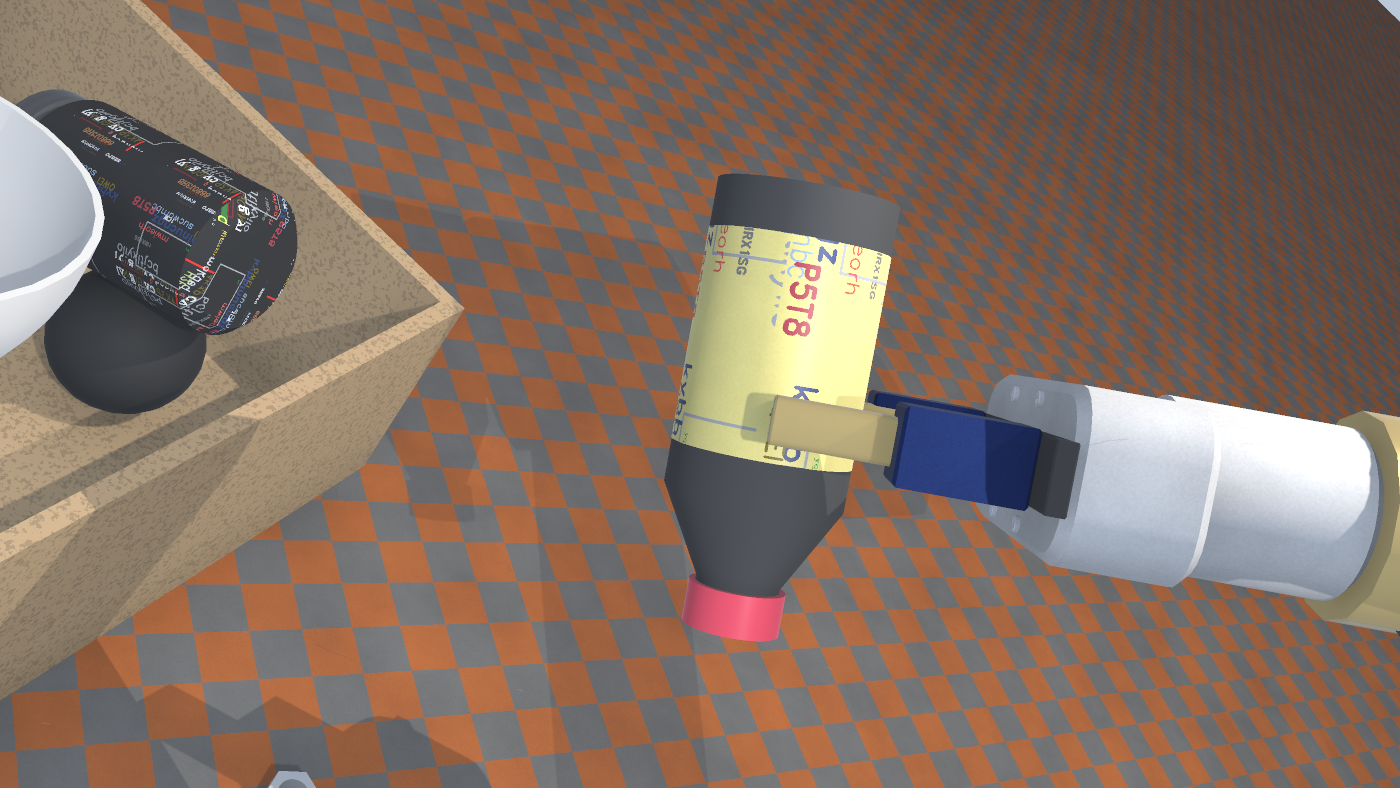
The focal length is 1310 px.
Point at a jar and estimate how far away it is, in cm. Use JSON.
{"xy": [175, 217], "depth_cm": 51.2}
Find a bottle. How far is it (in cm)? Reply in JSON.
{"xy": [751, 350], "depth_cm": 37.0}
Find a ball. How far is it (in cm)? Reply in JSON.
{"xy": [120, 349], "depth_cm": 55.6}
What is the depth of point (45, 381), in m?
0.589
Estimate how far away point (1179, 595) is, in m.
1.036
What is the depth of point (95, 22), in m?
0.617
